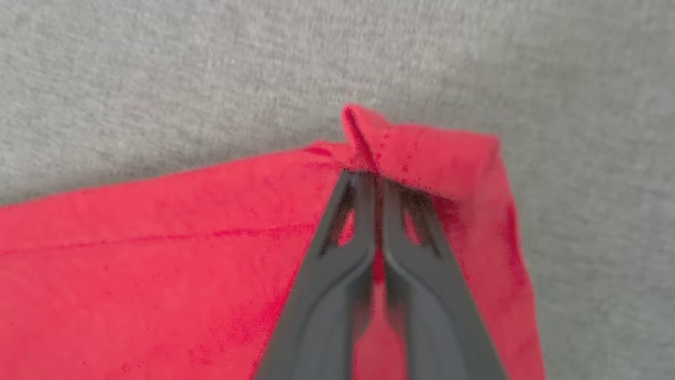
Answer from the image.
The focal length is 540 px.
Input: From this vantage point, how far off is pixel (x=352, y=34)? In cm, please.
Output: 14.7cm
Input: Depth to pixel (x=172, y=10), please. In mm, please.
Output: 157mm
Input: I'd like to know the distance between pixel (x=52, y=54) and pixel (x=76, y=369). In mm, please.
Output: 98mm
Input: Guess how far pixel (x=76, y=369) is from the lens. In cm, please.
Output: 17.5cm
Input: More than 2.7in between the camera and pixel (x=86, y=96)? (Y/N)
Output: Y
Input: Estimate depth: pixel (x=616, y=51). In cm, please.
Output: 13.4cm
